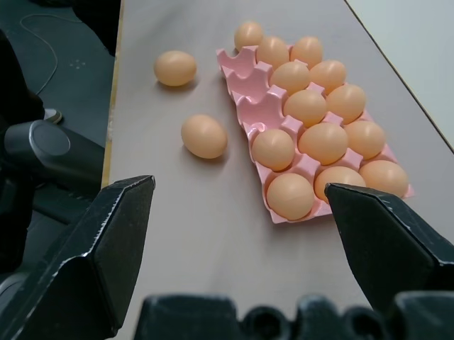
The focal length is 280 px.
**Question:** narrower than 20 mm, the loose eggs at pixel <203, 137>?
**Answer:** nope

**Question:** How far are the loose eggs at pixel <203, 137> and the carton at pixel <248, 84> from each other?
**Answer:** 106 mm

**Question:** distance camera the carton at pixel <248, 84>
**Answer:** 324 mm

